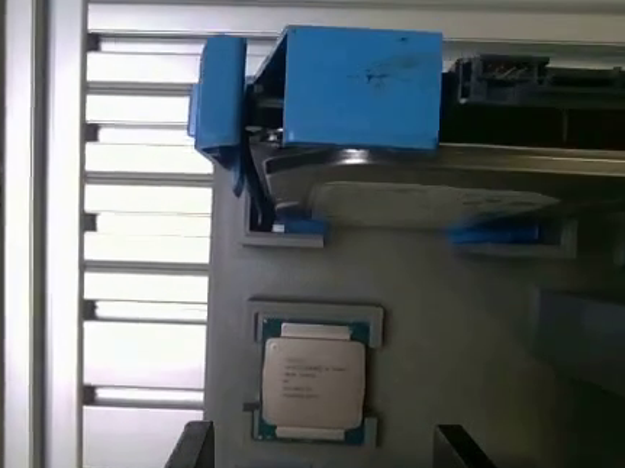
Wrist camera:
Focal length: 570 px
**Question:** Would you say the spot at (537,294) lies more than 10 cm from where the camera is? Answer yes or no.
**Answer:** yes

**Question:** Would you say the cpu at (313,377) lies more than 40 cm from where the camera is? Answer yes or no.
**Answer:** no

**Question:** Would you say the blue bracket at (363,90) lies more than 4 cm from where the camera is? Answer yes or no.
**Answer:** yes

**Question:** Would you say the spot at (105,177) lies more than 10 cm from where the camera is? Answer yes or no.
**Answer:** yes

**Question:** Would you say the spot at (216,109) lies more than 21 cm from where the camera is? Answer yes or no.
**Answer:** no

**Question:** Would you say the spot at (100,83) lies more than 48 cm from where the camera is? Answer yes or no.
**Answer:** no

